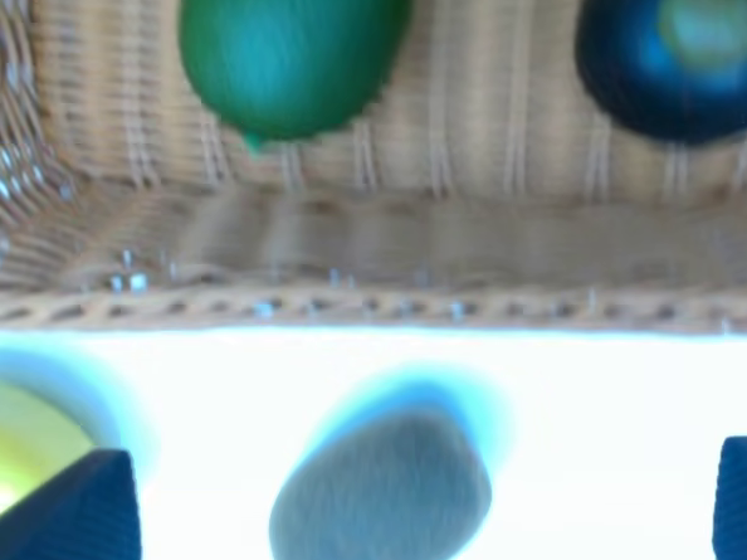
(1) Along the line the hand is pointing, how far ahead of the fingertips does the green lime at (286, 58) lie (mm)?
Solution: 98
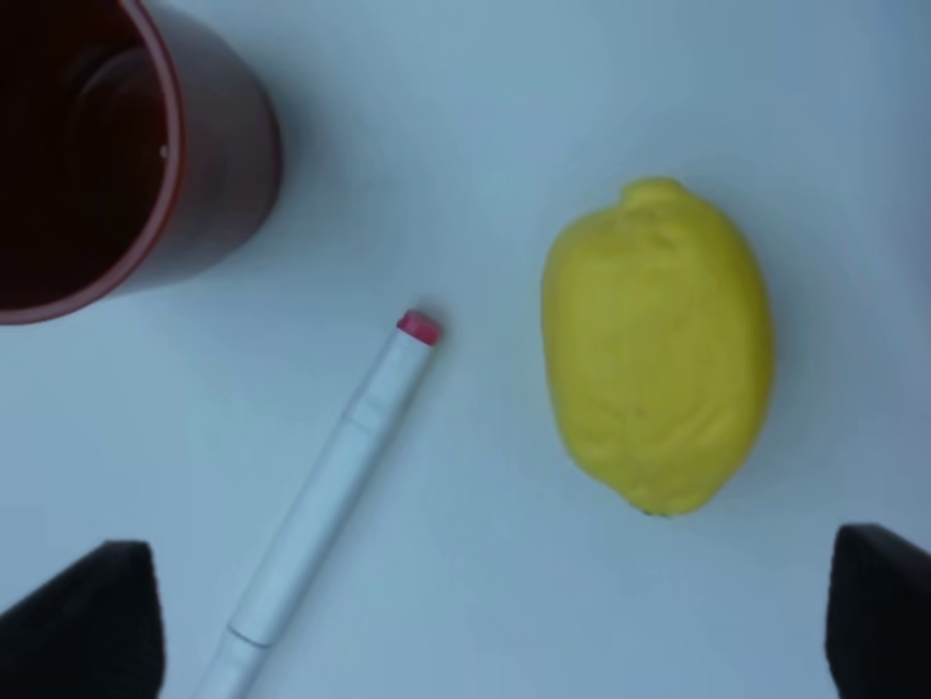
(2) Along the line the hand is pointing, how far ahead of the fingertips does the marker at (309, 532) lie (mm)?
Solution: 142
